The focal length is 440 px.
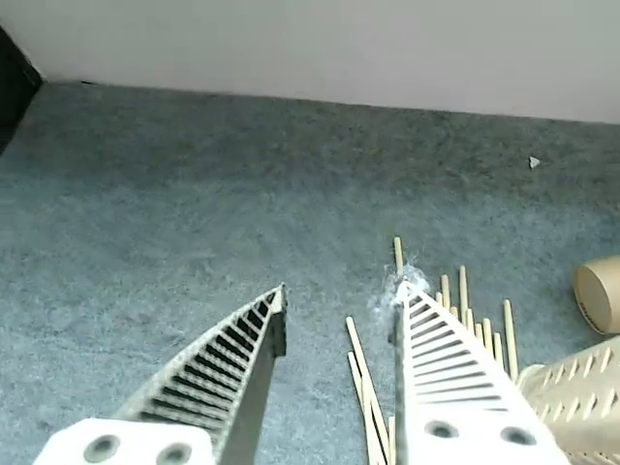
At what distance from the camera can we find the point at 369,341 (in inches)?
14.01

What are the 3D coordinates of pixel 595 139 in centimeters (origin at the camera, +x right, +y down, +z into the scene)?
(27.4, -9.0, 42.1)

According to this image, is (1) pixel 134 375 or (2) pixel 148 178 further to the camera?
(2) pixel 148 178

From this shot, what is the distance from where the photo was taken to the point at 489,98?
0.431 metres

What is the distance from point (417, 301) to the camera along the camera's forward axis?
121 millimetres

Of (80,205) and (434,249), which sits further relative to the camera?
(80,205)

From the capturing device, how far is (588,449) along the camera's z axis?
8.24 inches

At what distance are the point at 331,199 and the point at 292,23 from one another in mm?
164

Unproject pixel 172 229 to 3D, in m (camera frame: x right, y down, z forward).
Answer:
(-0.133, -0.003, 0.424)

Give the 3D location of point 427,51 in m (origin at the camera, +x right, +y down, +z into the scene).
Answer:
(0.106, -0.164, 0.398)

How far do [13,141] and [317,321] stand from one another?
409 mm

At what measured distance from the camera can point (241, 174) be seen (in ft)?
1.457

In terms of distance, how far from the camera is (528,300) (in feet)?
1.176

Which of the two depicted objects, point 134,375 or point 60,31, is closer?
point 134,375

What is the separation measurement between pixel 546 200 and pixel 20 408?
48.8 cm

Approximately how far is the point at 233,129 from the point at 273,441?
1.013 ft

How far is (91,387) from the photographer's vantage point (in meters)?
0.363

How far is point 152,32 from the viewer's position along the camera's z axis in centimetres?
44.3

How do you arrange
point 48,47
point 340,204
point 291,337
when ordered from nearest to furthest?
point 291,337 → point 340,204 → point 48,47

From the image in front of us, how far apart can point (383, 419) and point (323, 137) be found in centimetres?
27.5

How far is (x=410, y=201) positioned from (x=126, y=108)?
33.7 centimetres

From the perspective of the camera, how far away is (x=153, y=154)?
0.468 metres

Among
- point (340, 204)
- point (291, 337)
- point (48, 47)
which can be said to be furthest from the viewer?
point (48, 47)
